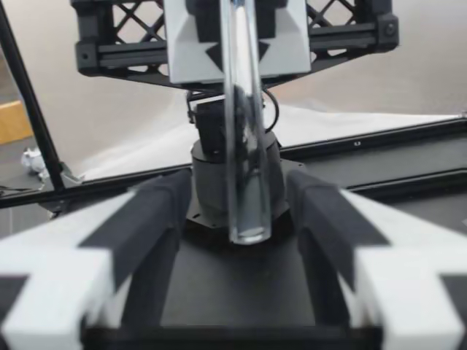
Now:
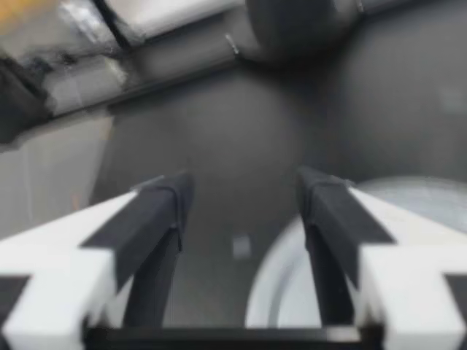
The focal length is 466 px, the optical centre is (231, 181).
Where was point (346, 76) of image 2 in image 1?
[291, 256]
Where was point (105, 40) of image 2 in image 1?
[42, 180]
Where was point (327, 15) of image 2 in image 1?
[276, 190]
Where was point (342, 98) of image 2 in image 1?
[285, 281]
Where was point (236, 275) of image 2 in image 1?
out of view
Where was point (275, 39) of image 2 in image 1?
[219, 206]
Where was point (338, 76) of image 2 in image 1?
[282, 256]
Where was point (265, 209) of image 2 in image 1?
out of view
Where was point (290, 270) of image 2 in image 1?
out of view
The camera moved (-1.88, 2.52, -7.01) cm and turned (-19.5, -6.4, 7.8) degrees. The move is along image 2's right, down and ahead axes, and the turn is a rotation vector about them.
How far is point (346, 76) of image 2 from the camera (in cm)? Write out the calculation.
In image 1: (291, 256)
Lens distortion: small
With the camera's turn undone = (291, 256) rotated by (19.5, 6.4, -7.8) degrees = (345, 83)
Disparity in y = 83 − 76 = 7 px, too small to triangulate
Depth by eye ≈ 59.8 cm
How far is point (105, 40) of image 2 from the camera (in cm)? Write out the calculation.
In image 1: (42, 180)
Lens distortion: small
With the camera's turn undone = (42, 180) rotated by (19.5, 6.4, -7.8) degrees = (83, 42)
Disparity in x = 83 − 105 = -22 px
Pixels from centre = 83 − 231 = -148 px
Depth = (focal length × move right − pixels from centre × move ahead) ÷ disparity = (466 × (-1.88) − (-148) × (-7.01)) ÷ (-22) = (-876.08 − 1037.48) ÷ (-22) = -1913.56 ÷ (-22) = 87.0 cm
